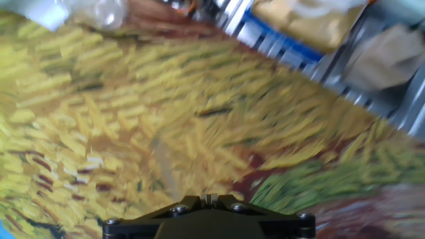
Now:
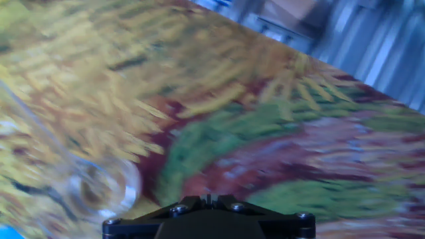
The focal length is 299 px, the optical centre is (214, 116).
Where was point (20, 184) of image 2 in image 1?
[100, 220]
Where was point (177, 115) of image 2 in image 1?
[259, 166]
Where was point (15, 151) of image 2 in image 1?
[100, 187]
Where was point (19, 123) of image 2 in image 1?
[106, 160]
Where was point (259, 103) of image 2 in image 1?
[339, 162]
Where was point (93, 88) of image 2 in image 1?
[180, 132]
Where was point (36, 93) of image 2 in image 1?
[124, 132]
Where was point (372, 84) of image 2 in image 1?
out of view
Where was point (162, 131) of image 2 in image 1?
[242, 180]
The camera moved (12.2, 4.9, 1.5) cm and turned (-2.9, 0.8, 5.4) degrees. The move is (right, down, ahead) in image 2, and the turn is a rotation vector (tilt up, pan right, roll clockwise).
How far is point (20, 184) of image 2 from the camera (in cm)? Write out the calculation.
Same point in image 1: (100, 220)
Lens distortion: small
Corrected for the turn = (100, 220) rotated by (2.9, -0.8, -5.4) degrees = (107, 214)
Parallax in x = 107 - 20 = 87 px
Pixels from centre = 107 - 214 = -107 px
Depth = (focal length * move right - pixels from centre * move ahead) / parallax = (299 * 12.2 - (-107) * 1.5) / 87 = (3647.8 - (-160.5)) / 87 = 3808.3 / 87 = 43.8 cm
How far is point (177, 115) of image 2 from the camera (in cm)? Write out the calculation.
Same point in image 1: (259, 166)
Lens distortion: small
Corrected for the turn = (259, 166) rotated by (2.9, -0.8, -5.4) degrees = (258, 146)
Parallax in x = 258 - 177 = 81 px
Pixels from centre = 258 - 214 = 44 px
Depth = (focal length * move right - pixels from centre * move ahead) / parallax = (299 * 12.2 - 44 * 1.5) / 81 = (3647.8 - 66) / 81 = 3581.8 / 81 = 44.2 cm
